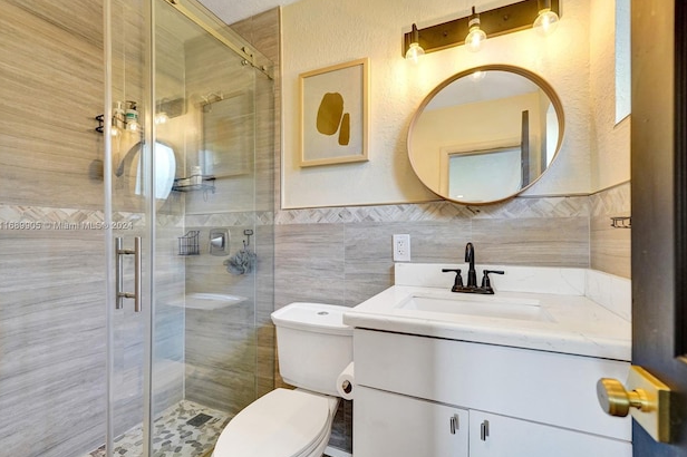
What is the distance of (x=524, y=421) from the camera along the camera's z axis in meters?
0.71

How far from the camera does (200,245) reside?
1.61 m

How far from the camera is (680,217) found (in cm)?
35

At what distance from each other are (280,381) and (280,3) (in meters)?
2.11

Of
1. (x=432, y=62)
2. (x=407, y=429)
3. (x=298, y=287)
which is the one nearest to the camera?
(x=407, y=429)

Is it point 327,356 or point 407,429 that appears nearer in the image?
point 407,429

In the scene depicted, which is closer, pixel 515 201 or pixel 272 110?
pixel 515 201

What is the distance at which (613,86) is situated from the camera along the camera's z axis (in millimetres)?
929

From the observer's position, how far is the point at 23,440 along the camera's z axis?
1.29 metres

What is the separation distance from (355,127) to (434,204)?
0.54 meters

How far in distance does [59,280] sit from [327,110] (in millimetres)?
1512

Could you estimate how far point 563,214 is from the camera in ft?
3.73

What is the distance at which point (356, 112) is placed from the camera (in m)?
1.47

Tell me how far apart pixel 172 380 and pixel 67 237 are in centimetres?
84

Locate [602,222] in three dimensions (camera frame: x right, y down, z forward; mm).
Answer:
(883, -22, 1003)

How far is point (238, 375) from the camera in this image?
166cm

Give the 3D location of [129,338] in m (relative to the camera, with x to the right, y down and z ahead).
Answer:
(-0.88, 0.45, 1.24)

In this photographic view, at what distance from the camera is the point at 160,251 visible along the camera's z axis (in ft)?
4.25

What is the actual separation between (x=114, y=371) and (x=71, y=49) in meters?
1.49

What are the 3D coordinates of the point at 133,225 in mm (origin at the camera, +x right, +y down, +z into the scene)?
(-792, -12, 1134)

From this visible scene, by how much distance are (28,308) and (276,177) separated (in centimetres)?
123

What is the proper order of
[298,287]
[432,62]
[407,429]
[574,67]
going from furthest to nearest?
[298,287], [432,62], [574,67], [407,429]

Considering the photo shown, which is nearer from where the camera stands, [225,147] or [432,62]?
[432,62]
